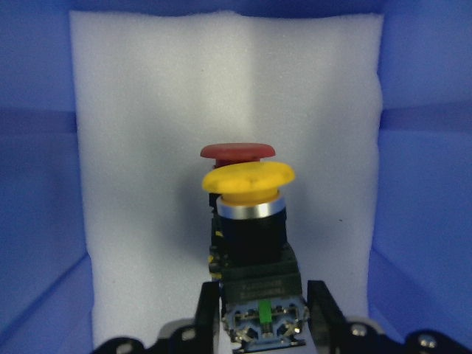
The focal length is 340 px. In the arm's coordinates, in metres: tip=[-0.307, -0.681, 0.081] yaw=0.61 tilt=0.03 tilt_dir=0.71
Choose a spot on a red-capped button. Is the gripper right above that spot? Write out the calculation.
Red-capped button: at (230, 153)
Spot straight below the gripper: (263, 302)
Gap right in the picture ≈ -0.014 m
Gap up in the picture ≈ 0.069 m
Picture right, in the arm's axes = (cos(yaw), sin(yaw)) = (cos(0.61), sin(0.61)) = (0.820, 0.573)
Picture up, in the arm's axes = (-sin(yaw), cos(yaw)) = (-0.573, 0.820)
Move = gap right · picture right + gap up · picture up = -0.014 · (0.820, 0.573) + 0.069 · (-0.573, 0.820) = (-0.051, 0.049) m
Target = tip + move = (-0.307, -0.681) + (-0.051, 0.049) = (-0.358, -0.632) m
Distance to move = √((-0.051)² + 0.049²) = 0.071 m
Lined up (within 0.02 m)? 0.071 ≥ 0.02, so no
